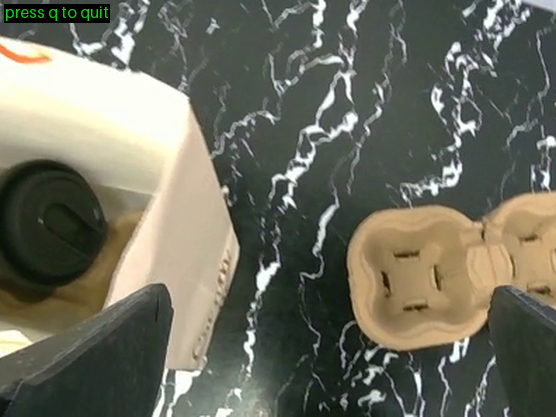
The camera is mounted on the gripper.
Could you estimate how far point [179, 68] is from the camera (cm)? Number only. 52.8
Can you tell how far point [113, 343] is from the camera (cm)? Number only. 11.3
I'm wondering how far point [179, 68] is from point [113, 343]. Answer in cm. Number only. 44.8
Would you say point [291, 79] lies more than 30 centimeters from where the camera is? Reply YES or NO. YES
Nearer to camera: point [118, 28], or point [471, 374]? point [471, 374]
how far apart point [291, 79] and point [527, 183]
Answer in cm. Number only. 24.3
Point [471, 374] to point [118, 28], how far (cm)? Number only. 45.0
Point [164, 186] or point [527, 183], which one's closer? point [164, 186]
